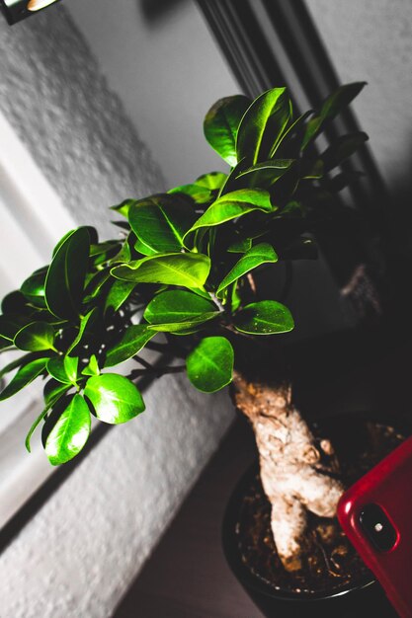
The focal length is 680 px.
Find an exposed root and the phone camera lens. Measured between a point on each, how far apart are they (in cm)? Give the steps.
Exposed root: at (288, 465), depth ~ 45.2 cm
Phone camera lens: at (377, 527), depth ~ 36.4 cm
Difference in the image plane ~ 3.9 cm
Depth difference = 45.2 - 36.4 = 8.8 cm
Total distance = sqrt(difference in the image plane**2 + depth difference**2) = sqrt(3.9**2 + 8.8**2) = 9.6 cm
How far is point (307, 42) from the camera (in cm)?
67.3
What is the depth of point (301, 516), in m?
0.467
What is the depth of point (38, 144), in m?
0.608
